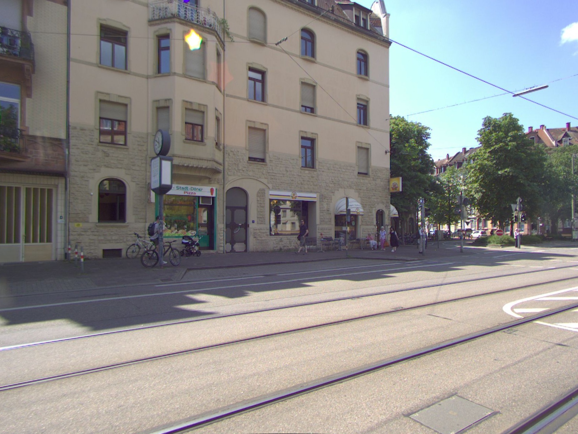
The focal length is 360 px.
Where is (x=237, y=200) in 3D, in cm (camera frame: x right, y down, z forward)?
(-294, -89, 2055)

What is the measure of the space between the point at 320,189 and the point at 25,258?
16.1m

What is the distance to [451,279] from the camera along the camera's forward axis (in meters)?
9.94

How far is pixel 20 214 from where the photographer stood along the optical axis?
48.6 feet

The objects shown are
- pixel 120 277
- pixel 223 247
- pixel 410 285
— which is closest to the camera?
pixel 410 285

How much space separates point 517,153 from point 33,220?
40.0m

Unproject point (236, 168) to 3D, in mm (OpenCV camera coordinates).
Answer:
(-2960, -2636, 20134)

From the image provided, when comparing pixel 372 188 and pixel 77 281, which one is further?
pixel 372 188

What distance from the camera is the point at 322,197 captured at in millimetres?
23706

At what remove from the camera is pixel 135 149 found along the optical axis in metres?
17.2

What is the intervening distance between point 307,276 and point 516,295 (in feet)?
19.0

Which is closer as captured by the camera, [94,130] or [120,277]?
[120,277]

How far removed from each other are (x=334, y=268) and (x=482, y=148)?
32.7 metres

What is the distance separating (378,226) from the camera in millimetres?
27469

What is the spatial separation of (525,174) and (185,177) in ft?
122

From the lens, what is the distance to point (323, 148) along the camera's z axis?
23.9m

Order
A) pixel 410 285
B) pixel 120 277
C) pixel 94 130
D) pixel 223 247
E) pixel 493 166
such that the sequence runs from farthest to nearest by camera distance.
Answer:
pixel 493 166 → pixel 223 247 → pixel 94 130 → pixel 120 277 → pixel 410 285

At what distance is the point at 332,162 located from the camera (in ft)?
79.6

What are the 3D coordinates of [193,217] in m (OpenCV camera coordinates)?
(-5.11, 0.03, 19.07)

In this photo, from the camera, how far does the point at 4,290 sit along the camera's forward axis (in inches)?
366

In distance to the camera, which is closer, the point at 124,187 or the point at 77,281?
the point at 77,281

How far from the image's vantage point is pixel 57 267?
12.6 m

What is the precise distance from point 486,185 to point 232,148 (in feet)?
96.0
